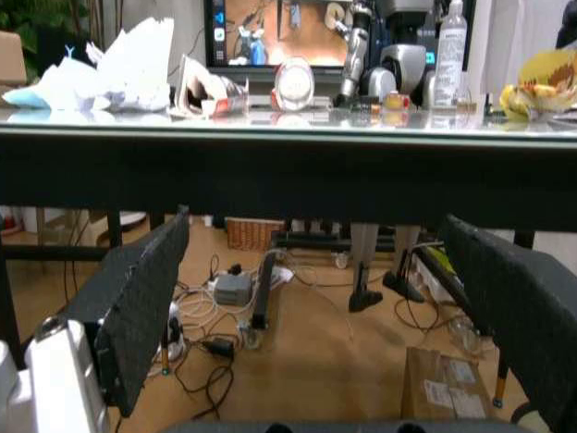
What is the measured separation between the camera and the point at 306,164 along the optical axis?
0.191m

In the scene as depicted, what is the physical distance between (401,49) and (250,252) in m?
1.407

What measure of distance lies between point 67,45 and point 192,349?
3.847 feet

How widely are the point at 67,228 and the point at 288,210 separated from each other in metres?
2.153

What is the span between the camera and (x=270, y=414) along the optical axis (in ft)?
3.337

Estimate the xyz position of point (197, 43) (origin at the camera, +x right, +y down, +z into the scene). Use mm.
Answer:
(-740, -1055, 2411)

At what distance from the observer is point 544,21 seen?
1593mm

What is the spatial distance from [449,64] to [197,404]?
1089 mm

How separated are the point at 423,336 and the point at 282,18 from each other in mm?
1881

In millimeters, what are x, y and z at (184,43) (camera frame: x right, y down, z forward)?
(-847, -1056, 2411)

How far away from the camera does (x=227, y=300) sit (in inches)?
60.90

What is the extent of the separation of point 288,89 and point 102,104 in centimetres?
23.5

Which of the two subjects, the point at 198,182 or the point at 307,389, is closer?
the point at 198,182

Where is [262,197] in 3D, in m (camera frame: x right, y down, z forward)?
(-0.018, -0.010, 0.201)

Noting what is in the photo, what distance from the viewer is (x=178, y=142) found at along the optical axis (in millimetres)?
193

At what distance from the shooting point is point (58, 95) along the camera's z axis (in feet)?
1.284

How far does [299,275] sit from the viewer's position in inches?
72.07

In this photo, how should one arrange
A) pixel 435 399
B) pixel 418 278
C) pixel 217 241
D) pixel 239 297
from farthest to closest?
pixel 217 241 → pixel 418 278 → pixel 239 297 → pixel 435 399

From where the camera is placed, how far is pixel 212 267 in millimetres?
1891

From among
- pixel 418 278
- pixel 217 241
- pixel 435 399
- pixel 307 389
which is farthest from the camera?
pixel 217 241

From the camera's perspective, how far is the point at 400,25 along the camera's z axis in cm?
100.6

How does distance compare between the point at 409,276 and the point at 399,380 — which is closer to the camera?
the point at 399,380

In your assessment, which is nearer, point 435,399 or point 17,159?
point 17,159
